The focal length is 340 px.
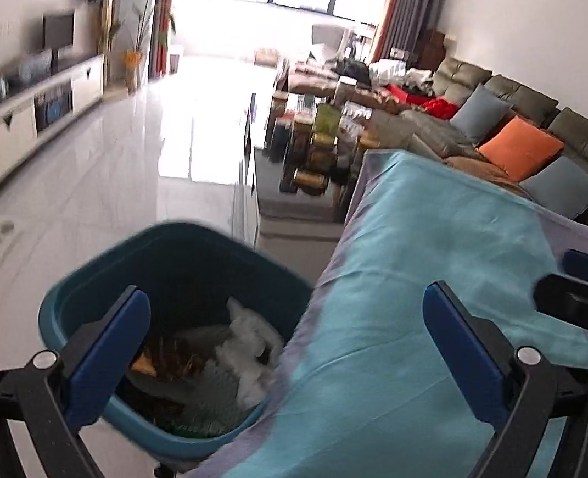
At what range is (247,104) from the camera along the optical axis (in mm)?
2905

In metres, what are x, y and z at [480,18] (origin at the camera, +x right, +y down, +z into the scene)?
(1.878, -2.078, 2.425)

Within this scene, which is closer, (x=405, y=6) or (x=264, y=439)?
(x=264, y=439)

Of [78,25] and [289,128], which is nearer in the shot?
[289,128]

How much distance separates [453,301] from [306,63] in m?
3.33

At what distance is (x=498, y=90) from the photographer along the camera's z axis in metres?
2.02

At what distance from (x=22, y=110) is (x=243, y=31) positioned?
12.120 ft

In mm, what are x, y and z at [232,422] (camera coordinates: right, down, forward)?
(-56, 175, 282)

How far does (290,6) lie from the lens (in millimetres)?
3942

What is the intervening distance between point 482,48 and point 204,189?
9.317 feet

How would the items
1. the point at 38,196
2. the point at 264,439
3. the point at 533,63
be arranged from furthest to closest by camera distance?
the point at 533,63, the point at 38,196, the point at 264,439

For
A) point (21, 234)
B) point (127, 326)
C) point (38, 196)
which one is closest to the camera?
point (127, 326)

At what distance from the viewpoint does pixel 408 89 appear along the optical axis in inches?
103.97

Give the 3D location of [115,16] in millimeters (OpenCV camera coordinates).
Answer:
(-1636, -1944, 2241)

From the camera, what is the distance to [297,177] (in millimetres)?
1036

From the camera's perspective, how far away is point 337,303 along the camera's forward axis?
0.23 meters

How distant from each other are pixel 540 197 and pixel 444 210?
154.2cm

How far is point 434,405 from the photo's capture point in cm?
16.0

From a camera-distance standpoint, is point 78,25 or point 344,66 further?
point 344,66

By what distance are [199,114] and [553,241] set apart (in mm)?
2612

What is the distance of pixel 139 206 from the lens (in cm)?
144.2

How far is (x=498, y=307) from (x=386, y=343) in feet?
0.39

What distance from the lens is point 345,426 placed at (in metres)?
0.15
